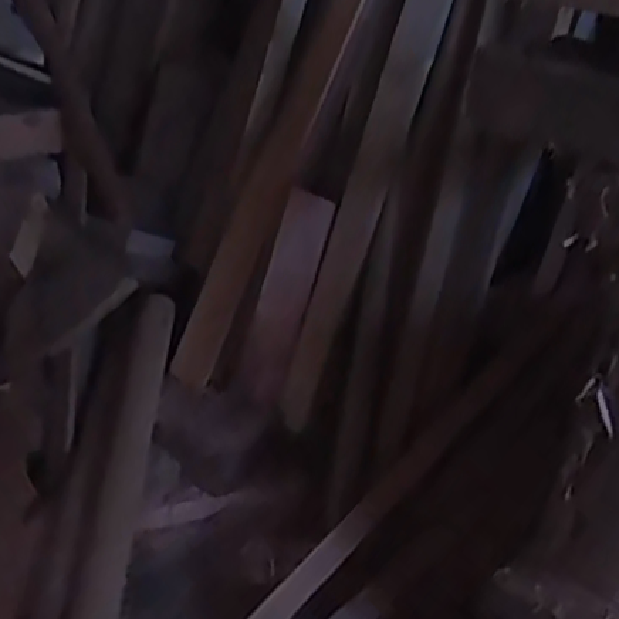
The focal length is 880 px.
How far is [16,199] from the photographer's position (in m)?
1.116

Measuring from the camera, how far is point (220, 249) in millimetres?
1111

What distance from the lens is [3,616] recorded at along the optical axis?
0.853 metres

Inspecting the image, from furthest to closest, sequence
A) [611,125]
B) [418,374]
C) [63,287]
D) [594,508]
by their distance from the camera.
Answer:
[63,287], [418,374], [594,508], [611,125]

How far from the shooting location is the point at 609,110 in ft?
1.779

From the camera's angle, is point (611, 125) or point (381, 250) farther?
point (381, 250)

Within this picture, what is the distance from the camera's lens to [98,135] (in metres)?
1.303

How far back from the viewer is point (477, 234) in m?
0.971

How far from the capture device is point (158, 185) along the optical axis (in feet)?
4.110

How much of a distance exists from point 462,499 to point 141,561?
0.367 m

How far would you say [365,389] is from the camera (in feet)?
3.435

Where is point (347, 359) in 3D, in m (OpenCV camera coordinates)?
(0.046, 0.061, 1.065)

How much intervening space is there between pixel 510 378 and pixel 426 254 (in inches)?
8.22

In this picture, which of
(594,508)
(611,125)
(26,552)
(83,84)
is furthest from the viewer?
(83,84)

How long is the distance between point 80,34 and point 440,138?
0.643m

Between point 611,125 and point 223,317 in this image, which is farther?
point 223,317

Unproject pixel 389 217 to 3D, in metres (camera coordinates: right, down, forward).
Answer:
(0.095, -0.109, 1.039)

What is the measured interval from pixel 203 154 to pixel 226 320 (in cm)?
28.3

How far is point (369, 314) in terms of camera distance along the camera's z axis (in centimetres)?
105.4

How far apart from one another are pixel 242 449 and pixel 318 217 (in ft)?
0.980

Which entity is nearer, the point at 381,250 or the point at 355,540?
the point at 355,540

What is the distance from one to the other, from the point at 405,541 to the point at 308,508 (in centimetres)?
12.0

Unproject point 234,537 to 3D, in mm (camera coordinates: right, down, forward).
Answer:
(-86, 263, 1012)
